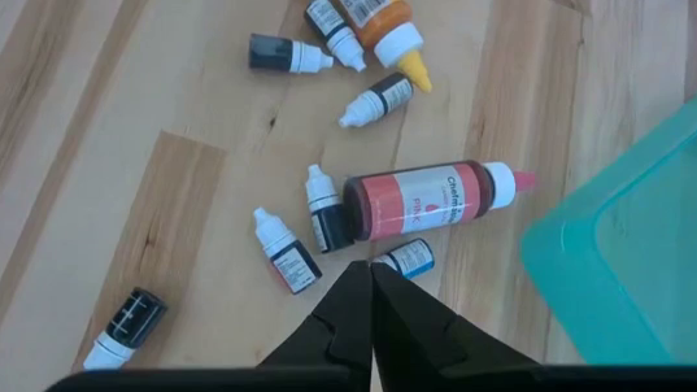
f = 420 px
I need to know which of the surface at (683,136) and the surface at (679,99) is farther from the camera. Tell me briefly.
The surface at (679,99) sits farther back.

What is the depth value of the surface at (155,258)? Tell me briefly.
Close to 0.212m.

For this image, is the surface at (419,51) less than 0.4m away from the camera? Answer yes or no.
yes

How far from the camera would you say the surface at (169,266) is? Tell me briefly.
Maybe 0.213m.

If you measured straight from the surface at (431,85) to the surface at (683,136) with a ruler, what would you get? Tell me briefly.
The distance is about 0.146m.

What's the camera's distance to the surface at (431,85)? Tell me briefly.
About 0.280m from the camera.

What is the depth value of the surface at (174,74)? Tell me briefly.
Close to 0.234m.

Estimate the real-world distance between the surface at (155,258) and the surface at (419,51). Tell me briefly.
Estimated: 0.207m.

